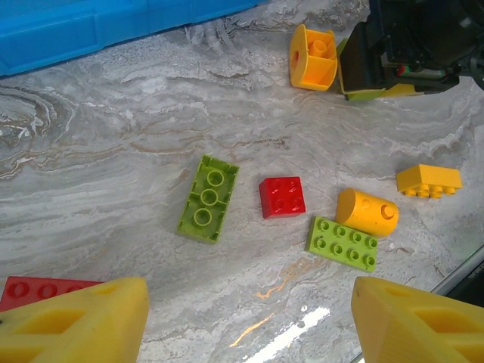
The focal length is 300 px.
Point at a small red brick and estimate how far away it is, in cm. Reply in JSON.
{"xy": [282, 197], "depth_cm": 24.7}
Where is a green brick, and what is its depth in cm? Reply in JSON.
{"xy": [208, 198], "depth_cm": 23.2}
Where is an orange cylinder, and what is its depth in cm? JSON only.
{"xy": [367, 212], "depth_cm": 25.0}
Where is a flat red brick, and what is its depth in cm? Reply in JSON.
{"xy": [38, 289], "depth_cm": 18.3}
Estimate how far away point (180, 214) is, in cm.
23.8
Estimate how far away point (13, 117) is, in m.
0.227
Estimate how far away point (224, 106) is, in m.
0.279
